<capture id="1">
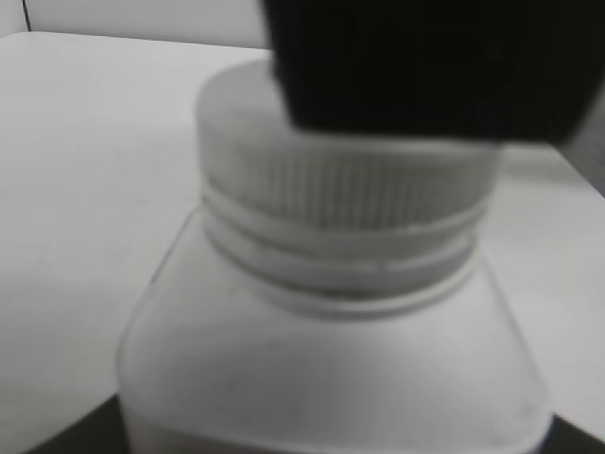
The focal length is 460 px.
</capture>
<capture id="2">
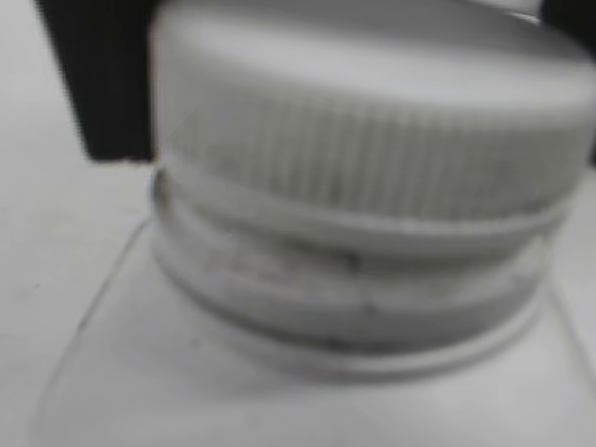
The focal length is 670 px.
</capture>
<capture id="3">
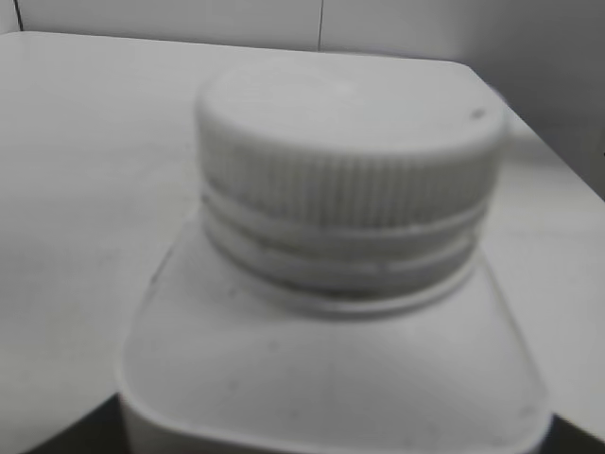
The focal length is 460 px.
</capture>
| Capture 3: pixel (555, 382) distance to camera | 18 centimeters. |
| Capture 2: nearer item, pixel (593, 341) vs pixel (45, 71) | Pixel (593, 341). |
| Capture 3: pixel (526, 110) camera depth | 64 centimeters. |
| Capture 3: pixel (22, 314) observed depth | 19 centimeters. |
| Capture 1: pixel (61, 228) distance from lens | 24 centimeters. |
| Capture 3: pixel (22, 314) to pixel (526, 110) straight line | 64 centimeters. |
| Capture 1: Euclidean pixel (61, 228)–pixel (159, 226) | 5 centimeters. |
